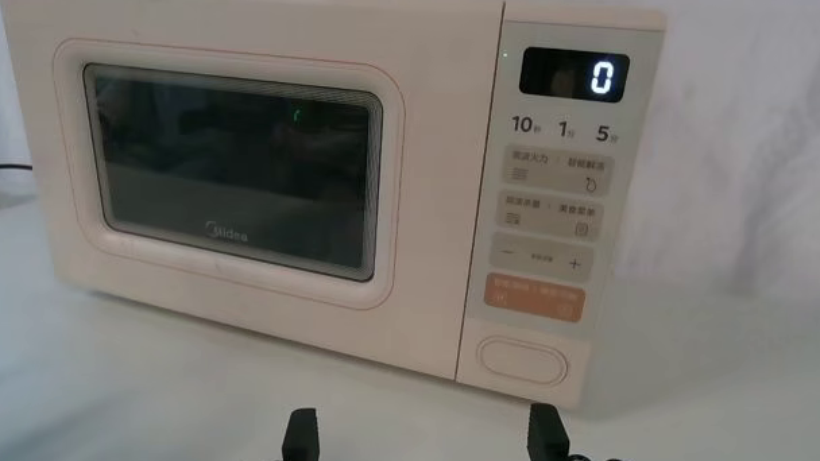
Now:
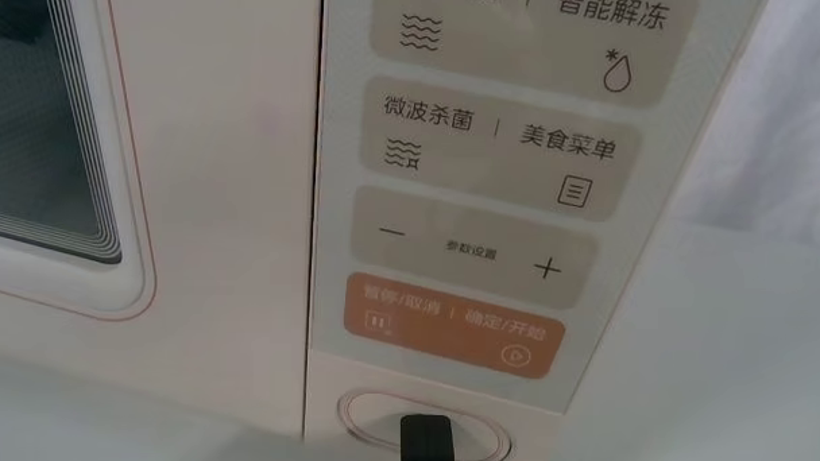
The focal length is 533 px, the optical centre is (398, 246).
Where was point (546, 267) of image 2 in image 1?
[574, 263]
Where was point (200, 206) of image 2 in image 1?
[422, 246]
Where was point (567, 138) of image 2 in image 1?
[576, 208]
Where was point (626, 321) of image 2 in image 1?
[645, 341]
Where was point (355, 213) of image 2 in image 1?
[492, 244]
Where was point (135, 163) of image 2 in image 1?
[395, 228]
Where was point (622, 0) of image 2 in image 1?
[589, 161]
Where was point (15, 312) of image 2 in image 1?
[308, 310]
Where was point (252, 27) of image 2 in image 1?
[456, 173]
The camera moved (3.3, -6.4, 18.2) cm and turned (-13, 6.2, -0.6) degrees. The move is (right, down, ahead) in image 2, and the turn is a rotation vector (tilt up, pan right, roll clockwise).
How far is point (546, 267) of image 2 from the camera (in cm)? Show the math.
In image 1: (574, 263)
Lens distortion: small
Without the rotation = (574, 263) rotated by (13, -6.2, 0.6) degrees = (515, 143)
Parallax in y = 143 - 267 = -124 px
Pixels from centre = 143 - 246 = -103 px
Depth = (focal length × move down - pixels from centre × move ahead) / parallax = (533 × (-6.4) - (-103) × 18.2) / (-124) = (-3411.2 - (-1874.6)) / (-124) = -1536.6 / (-124) = 12.4 cm
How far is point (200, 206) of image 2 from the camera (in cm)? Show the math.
In image 1: (422, 246)
Lens distortion: small
Without the rotation = (422, 246) rotated by (13, -6.2, 0.6) degrees = (365, 123)
Parallax in x = 365 - 200 = 165 px
Pixels from centre = 365 - 398 = -33 px
Depth = (focal length × move right - pixels from centre × move ahead) / parallax = (533 × 3.3 - (-33) × 18.2) / 165 = (1758.9 - (-600.6)) / 165 = 2359.5 / 165 = 14.3 cm
